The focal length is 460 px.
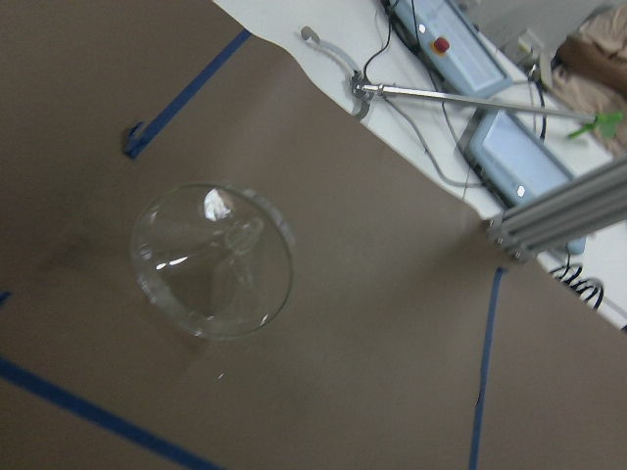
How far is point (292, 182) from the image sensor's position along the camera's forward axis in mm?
438

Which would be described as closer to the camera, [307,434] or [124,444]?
[124,444]

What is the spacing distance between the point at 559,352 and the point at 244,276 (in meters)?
0.416

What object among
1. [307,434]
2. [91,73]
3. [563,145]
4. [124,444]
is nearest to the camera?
[124,444]

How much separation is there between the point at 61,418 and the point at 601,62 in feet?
6.046

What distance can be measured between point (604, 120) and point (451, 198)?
68.1 cm

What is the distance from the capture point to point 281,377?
1.164 feet

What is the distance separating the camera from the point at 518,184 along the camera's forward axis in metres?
0.819

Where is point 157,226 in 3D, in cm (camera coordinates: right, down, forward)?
(-12.0, -0.8, 35.0)

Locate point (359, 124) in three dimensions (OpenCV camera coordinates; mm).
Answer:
(52, -130, 526)

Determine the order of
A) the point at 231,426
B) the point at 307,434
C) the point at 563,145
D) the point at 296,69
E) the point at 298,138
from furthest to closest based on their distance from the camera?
the point at 563,145 > the point at 296,69 > the point at 298,138 > the point at 307,434 > the point at 231,426

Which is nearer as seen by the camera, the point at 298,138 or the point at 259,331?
the point at 259,331

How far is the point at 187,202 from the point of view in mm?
371

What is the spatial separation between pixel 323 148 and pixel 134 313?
0.844ft

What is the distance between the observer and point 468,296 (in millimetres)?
507

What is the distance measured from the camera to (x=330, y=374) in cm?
37.8

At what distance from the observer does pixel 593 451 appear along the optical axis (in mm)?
514

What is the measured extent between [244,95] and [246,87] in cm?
1.1

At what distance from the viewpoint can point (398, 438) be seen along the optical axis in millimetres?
388

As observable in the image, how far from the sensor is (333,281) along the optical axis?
1.369ft

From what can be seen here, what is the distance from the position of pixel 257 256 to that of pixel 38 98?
0.668ft

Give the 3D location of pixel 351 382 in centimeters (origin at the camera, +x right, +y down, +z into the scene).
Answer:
(3.1, 12.3, 38.6)

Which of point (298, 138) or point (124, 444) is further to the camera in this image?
point (298, 138)
